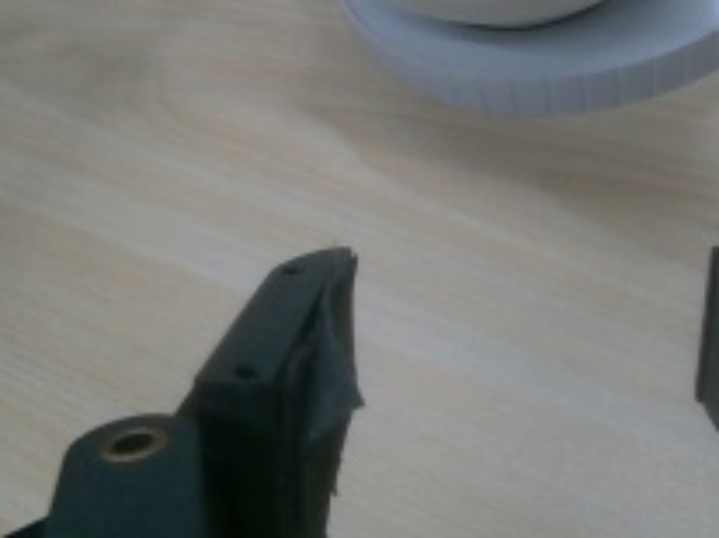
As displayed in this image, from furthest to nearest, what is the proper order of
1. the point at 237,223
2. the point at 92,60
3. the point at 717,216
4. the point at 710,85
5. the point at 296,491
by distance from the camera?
the point at 92,60, the point at 237,223, the point at 710,85, the point at 717,216, the point at 296,491

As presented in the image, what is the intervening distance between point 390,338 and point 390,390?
0.015 metres

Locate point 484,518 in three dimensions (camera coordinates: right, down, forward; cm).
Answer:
(2.9, 5.6, 16.9)

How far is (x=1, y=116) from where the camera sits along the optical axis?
309 millimetres

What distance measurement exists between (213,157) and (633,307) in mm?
147

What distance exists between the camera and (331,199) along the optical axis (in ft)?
0.766

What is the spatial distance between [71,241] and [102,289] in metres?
0.026

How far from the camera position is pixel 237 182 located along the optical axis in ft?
0.820

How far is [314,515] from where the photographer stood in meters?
0.083

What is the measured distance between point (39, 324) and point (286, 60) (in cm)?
11.9

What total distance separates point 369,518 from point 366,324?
5.1 centimetres

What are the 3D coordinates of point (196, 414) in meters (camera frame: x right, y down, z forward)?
(-0.015, 0.014, 0.074)

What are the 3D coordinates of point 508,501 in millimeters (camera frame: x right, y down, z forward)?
(34, 53, 169)

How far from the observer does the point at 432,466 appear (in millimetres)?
179

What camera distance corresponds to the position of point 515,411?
17.9 cm

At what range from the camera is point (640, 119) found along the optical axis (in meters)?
0.212

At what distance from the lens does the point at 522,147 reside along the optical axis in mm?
220

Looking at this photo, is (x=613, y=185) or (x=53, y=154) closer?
(x=613, y=185)

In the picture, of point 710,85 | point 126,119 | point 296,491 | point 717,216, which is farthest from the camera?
point 126,119

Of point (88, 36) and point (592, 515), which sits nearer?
point (592, 515)

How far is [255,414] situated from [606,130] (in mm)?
173

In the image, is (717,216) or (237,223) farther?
(237,223)

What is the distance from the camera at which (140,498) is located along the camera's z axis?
64 millimetres
